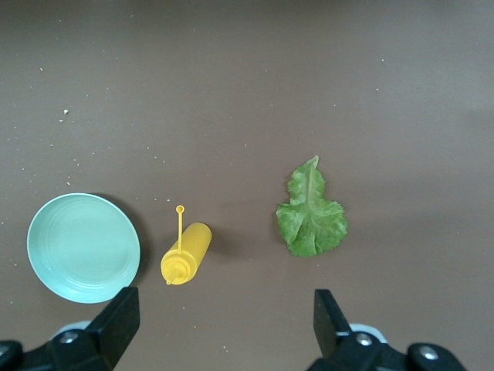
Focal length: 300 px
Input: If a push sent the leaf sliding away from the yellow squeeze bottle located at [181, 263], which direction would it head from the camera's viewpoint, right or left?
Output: right
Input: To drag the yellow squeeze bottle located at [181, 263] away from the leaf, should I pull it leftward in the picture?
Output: yes
